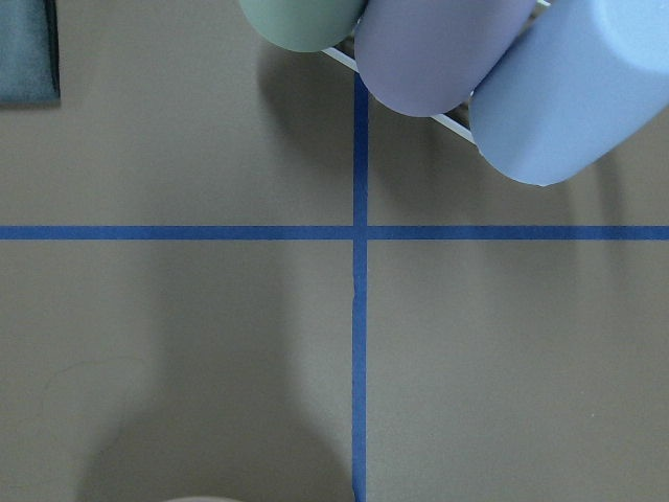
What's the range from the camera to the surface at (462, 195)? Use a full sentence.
The distance between the lens and the surface at (462, 195) is 33.8cm.
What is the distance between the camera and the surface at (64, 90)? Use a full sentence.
From the lens, the surface at (64, 90) is about 34.6cm away.
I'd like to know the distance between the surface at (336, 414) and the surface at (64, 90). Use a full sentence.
The straight-line distance between the surface at (336, 414) and the surface at (64, 90) is 30.2cm.
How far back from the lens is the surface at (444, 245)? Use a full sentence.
From the lens, the surface at (444, 245) is about 33.9cm away.
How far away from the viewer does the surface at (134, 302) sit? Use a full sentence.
Seen from the camera, the surface at (134, 302) lies at a depth of 34.5cm.
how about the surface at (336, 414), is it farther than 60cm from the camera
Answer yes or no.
No
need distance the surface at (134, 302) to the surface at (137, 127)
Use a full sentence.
Between the surface at (134, 302) and the surface at (137, 127), the distance is 12.5cm.
